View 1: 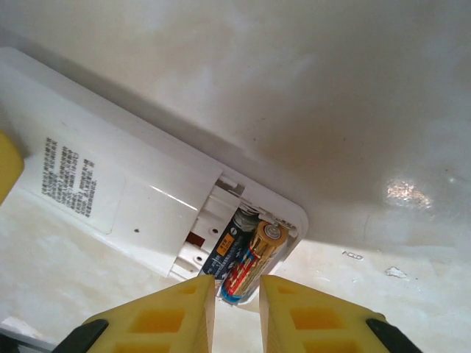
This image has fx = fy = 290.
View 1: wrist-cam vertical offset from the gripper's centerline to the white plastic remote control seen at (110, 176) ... Up: 31mm.
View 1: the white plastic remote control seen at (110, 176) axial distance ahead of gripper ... 19mm.
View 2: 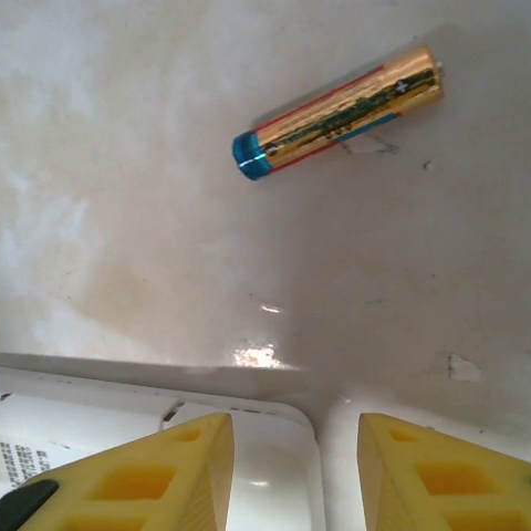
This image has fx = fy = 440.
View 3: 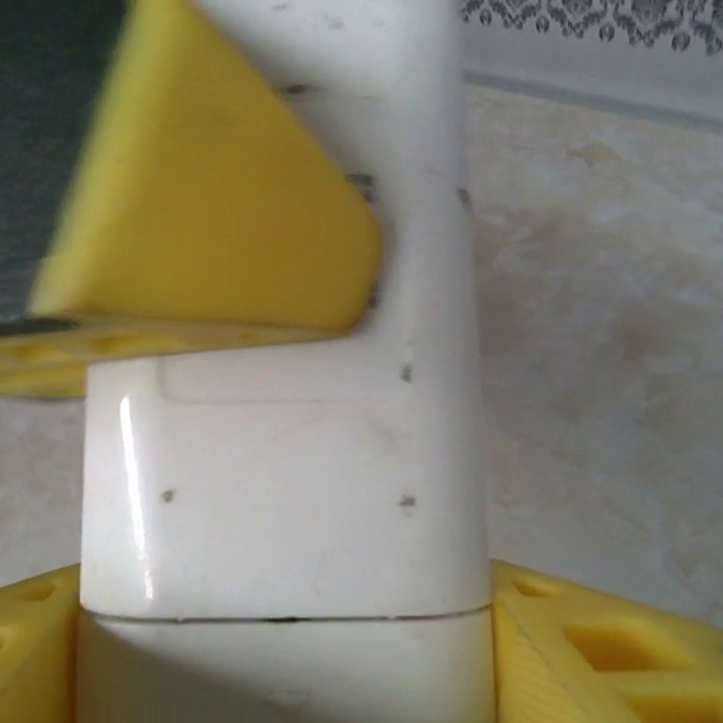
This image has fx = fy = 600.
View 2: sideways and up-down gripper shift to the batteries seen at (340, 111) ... Right: 8mm, up: 64mm.
